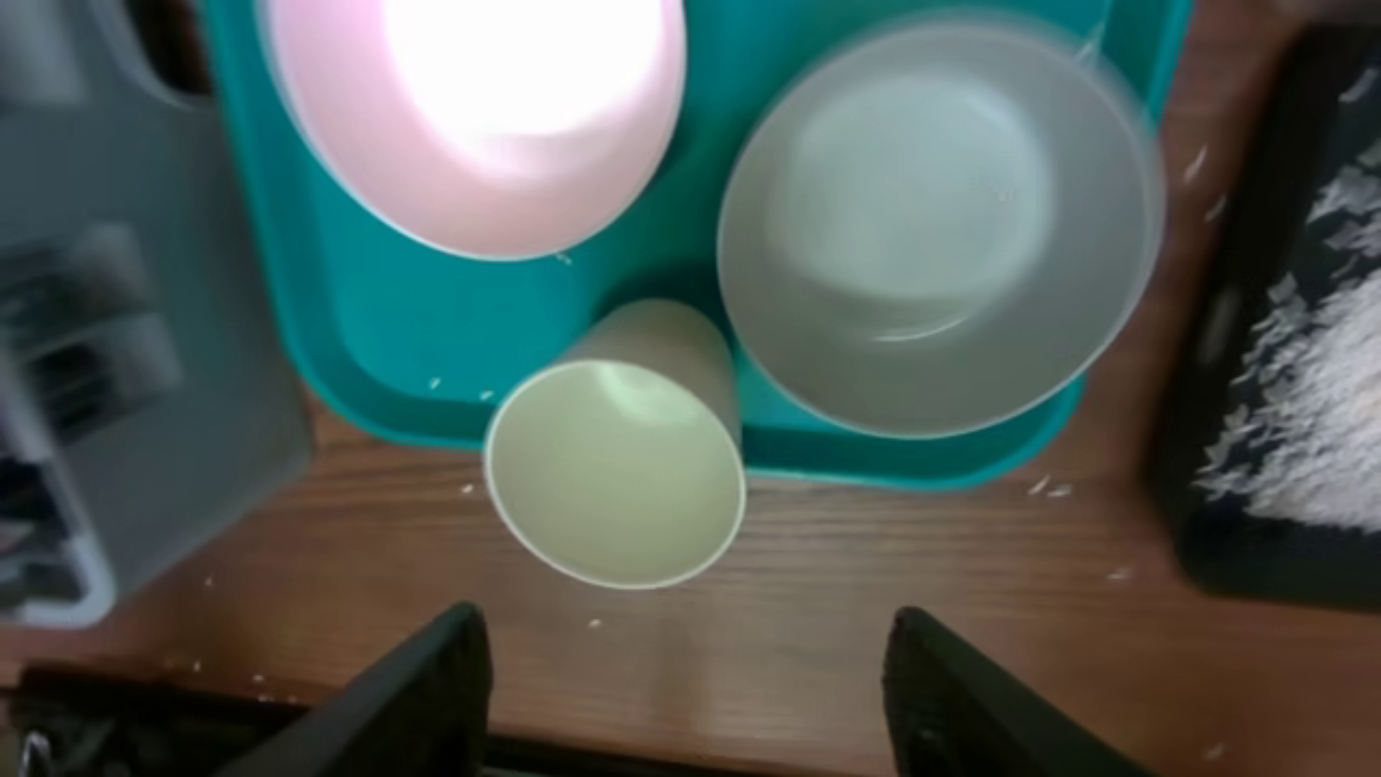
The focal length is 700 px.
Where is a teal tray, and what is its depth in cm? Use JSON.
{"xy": [419, 326], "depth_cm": 28.6}
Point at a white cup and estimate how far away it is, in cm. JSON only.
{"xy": [616, 478], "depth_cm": 23.7}
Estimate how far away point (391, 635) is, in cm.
37.2
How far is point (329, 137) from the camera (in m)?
0.211
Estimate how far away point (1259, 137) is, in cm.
21.2
